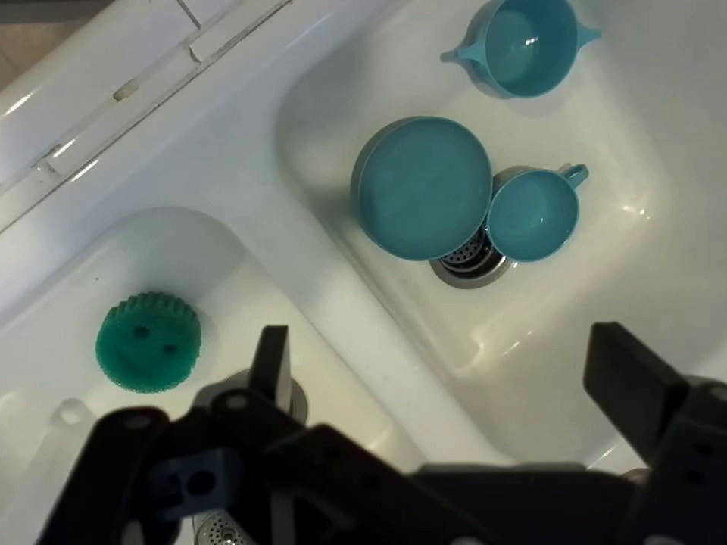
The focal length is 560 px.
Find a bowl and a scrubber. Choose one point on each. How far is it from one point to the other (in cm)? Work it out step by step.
Bowl: pixel (425, 188), depth ≈ 57.4 cm
Scrubber: pixel (148, 344), depth ≈ 54.8 cm
Gap across the image ≈ 31.9 cm
Depth gap = 57.4 − 54.8 = 2.6 cm
Distance = √(gap across the image² + depth gap²) = √(31.9² + 2.6²) = 32.0 cm
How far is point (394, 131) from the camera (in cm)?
55.2
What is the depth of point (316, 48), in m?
0.36
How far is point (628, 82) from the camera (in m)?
0.58
